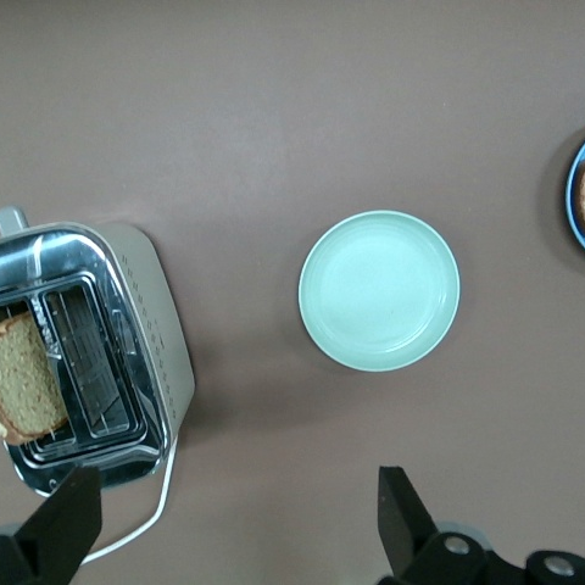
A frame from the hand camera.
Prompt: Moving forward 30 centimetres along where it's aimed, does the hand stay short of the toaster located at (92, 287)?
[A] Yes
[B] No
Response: B

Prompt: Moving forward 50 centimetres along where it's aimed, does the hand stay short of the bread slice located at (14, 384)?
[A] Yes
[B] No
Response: B

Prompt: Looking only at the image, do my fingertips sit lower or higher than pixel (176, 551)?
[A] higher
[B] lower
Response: A

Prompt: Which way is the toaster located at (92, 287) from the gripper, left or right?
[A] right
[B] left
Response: B

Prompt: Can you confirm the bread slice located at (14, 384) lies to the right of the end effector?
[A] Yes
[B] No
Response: B

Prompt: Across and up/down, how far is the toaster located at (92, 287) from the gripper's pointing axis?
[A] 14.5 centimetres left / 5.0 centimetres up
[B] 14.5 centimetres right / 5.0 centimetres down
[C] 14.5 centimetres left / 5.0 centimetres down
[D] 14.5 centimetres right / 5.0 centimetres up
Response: A

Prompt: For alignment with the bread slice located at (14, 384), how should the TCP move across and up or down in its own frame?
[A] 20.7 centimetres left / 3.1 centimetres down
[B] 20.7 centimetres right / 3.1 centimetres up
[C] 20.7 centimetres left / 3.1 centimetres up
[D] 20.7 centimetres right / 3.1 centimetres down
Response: A

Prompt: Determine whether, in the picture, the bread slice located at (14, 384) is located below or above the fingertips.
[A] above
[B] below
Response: A

